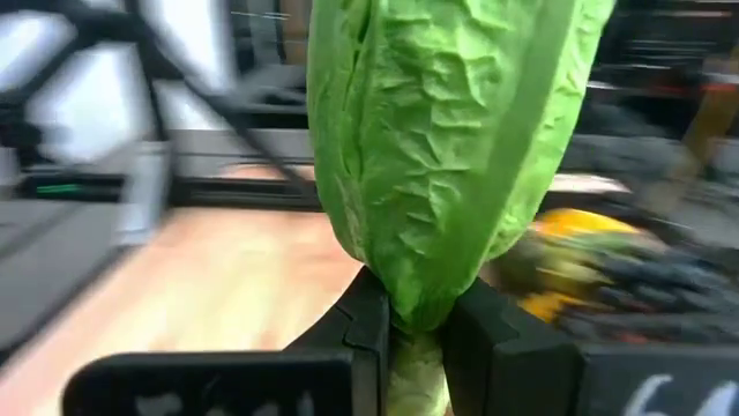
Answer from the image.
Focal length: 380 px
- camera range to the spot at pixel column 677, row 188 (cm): 267.1
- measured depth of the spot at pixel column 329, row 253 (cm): 49.7
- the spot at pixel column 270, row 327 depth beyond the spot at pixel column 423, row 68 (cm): 31.8
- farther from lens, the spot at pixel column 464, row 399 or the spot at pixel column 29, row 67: spot at pixel column 29, row 67
